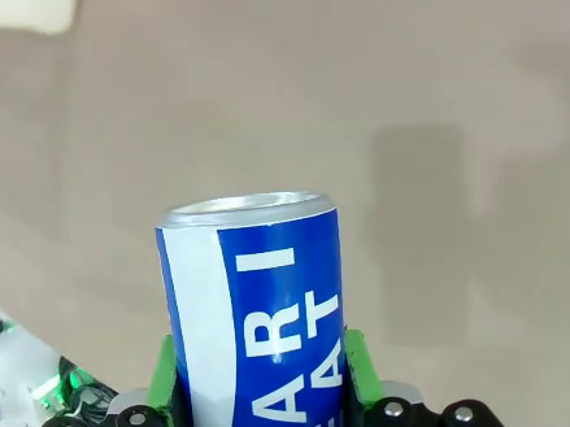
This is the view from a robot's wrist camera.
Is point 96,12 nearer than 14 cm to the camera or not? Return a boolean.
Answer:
false
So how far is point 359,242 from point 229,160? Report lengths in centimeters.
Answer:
roughly 10.4 cm
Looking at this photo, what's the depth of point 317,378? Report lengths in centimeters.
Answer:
roughly 10.9 cm
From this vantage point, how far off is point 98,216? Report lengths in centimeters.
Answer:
roughly 38.7 cm
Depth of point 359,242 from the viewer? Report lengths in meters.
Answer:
roughly 0.298 m
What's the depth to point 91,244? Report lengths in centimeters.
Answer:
roughly 39.9 cm
